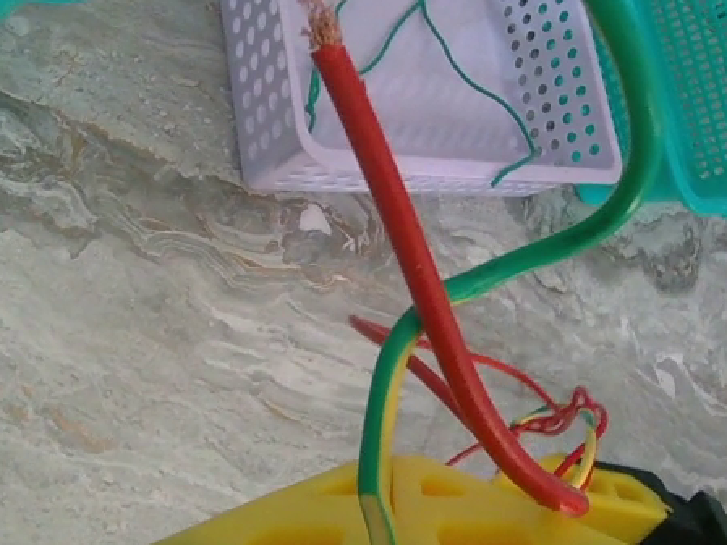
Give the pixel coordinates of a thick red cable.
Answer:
(397,236)

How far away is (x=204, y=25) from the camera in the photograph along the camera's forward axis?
0.361 metres

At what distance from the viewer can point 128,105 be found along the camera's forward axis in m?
0.327

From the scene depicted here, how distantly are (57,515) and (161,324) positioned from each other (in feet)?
0.306

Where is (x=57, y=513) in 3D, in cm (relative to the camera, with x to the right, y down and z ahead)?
(-13.0, 10.3, 27.5)

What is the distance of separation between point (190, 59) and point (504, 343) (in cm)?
27.5

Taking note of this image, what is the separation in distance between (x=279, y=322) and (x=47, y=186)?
0.133 metres

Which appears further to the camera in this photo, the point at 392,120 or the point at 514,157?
the point at 514,157

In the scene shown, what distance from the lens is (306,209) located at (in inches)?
14.82

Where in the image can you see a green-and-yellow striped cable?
[620,191]

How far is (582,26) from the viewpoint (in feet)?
1.448

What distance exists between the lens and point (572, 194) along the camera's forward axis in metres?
0.527

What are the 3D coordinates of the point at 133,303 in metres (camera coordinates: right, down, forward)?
(-0.111, 0.015, 0.310)

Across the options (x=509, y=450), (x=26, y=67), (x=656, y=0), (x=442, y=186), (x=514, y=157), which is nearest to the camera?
(x=509, y=450)

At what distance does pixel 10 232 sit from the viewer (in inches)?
11.24

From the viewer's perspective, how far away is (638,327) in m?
0.542

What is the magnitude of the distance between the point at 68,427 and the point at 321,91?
9.34 inches

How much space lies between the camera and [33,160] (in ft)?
0.972

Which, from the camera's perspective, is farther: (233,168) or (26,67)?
(233,168)
